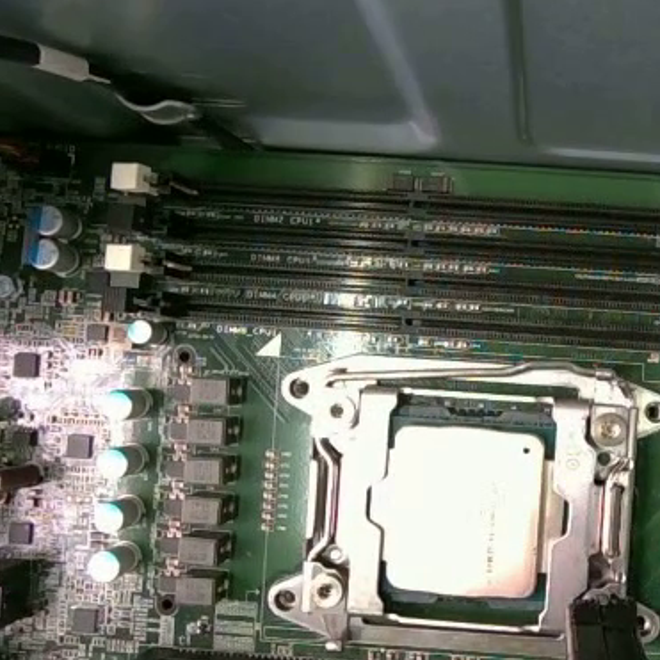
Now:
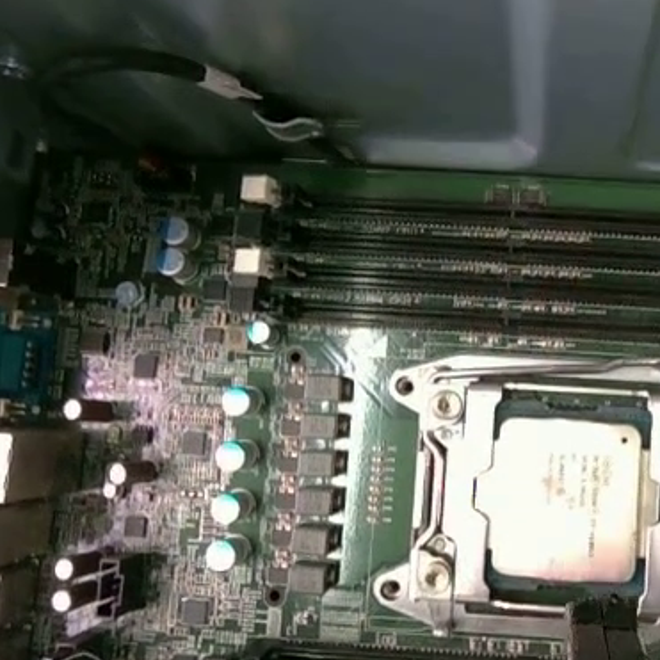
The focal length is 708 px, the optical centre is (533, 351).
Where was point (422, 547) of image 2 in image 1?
[315, 557]
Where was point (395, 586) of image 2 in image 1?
[290, 596]
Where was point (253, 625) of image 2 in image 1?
[145, 633]
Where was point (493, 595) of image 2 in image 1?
[388, 608]
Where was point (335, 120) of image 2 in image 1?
[215, 99]
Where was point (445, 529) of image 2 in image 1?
[339, 539]
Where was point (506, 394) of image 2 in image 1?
[403, 399]
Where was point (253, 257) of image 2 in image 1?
[125, 253]
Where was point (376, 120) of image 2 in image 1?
[254, 102]
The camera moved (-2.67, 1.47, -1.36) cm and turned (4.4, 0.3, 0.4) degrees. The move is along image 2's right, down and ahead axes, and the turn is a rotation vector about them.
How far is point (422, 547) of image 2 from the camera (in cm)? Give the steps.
Same point in image 1: (315, 557)
Lens distortion: small
With the camera's turn undone = (315, 557) rotated by (-4.4, -0.3, -0.4) degrees = (307, 619)
Parallax in x = 307 - 422 = -115 px
Pixels from centre = 307 - 533 = -226 px
Depth = (focal length * move right - pixels from centre * move ahead) / parallax = (708 * (-2.67) - (-226) * (-1.36)) / (-115) = (-1890.36 - 307.36) / (-115) = -2197.72 / (-115) = 19.1 cm
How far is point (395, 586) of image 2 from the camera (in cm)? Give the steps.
Same point in image 1: (290, 596)
Lens distortion: small
With the camera's turn undone = (290, 596) rotated by (-4.4, -0.3, -0.4) degrees = (280, 661)
Parallax in x = 280 - 395 = -115 px
Pixels from centre = 280 - 533 = -253 px
Depth = (focal length * move right - pixels from centre * move ahead) / parallax = (708 * (-2.67) - (-253) * (-1.36)) / (-115) = (-1890.36 - 344.08) / (-115) = -2234.44 / (-115) = 19.4 cm
